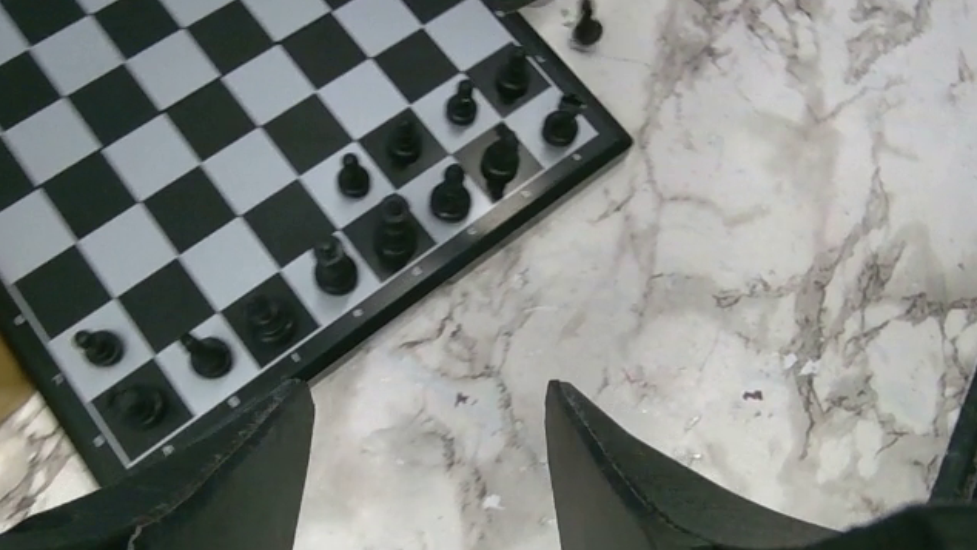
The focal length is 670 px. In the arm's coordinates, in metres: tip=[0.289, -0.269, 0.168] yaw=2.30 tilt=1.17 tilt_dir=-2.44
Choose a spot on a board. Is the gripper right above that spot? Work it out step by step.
Board: at (119, 91)
Going straight down, the gripper lands at: (420, 457)
Gap right in the picture ≈ -0.142 m
Gap up in the picture ≈ 0.164 m
Picture right, in the arm's axes = (cos(yaw), sin(yaw)) = (cos(2.30), sin(2.30)) = (-0.666, 0.746)
Picture up, in the arm's axes = (-sin(yaw), cos(yaw)) = (-0.746, -0.666)
Move = gap right × picture right + gap up × picture up = -0.142 × (-0.666, 0.746) + 0.164 × (-0.746, -0.666) = (-0.028, -0.215) m
New position = tip + move = (0.289, -0.269) + (-0.028, -0.215) = (0.261, -0.484) m
Length of the move = √((-0.028)² + (-0.215)²) = 0.217 m
Lined up (within 0.02 m)? 0.217 ≥ 0.02, so no
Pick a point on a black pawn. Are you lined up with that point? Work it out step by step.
Black pawn: at (336, 268)
Going straight down, the gripper lands at: (420, 457)
Gap right in the picture ≈ -0.036 m
Gap up in the picture ≈ 0.075 m
Picture right, in the arm's axes = (cos(yaw), sin(yaw)) = (cos(2.30), sin(2.30)) = (-0.666, 0.746)
Picture up, in the arm's axes = (-sin(yaw), cos(yaw)) = (-0.746, -0.666)
Move = gap right × picture right + gap up × picture up = -0.036 × (-0.666, 0.746) + 0.075 × (-0.746, -0.666) = (-0.032, -0.077) m
New position = tip + move = (0.289, -0.269) + (-0.032, -0.077) = (0.257, -0.346) m
Length of the move = √((-0.032)² + (-0.077)²) = 0.083 m
Lined up (within 0.02 m)? 0.083 ≥ 0.02, so no
